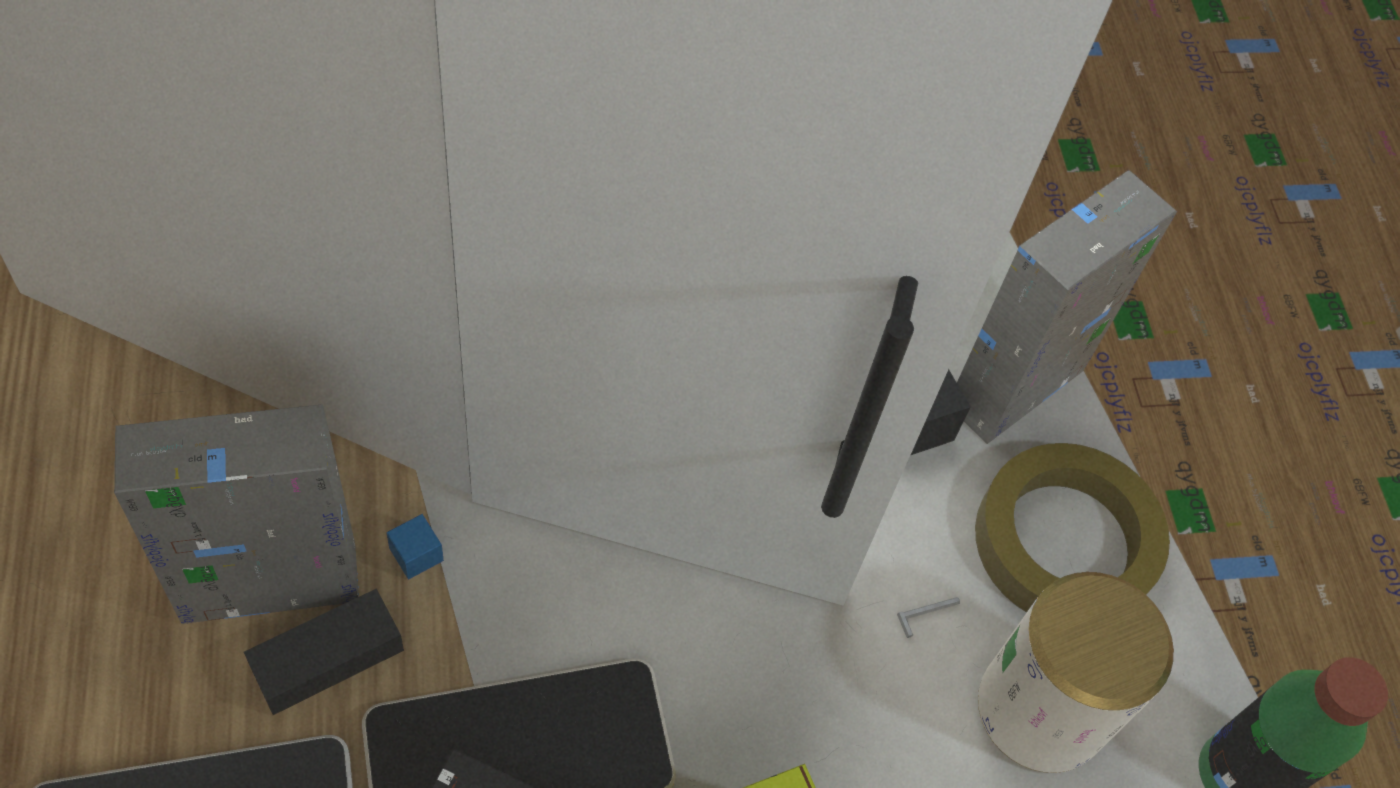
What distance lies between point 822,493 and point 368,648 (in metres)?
0.26

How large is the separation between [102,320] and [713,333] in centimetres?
43.5

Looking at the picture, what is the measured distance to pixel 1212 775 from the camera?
2.686ft

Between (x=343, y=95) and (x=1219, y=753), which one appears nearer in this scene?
(x=343, y=95)

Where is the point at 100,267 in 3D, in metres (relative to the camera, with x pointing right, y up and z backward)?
(-0.338, 0.071, -0.845)

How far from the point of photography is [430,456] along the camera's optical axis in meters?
0.86

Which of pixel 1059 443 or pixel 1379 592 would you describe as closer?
pixel 1059 443

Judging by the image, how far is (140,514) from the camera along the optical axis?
0.71m

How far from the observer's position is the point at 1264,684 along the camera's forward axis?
1893 millimetres

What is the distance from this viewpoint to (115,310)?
0.88 metres

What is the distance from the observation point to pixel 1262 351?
2165 mm

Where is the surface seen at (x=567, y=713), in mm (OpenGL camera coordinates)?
(-71, -172, -808)

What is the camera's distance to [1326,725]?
729 millimetres

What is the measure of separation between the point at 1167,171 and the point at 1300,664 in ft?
2.65

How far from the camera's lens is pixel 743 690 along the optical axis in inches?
32.81

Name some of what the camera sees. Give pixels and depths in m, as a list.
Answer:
- bottle (1296, 729): 0.740 m

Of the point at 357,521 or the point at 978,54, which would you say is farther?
the point at 357,521

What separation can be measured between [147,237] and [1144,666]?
1.833 ft
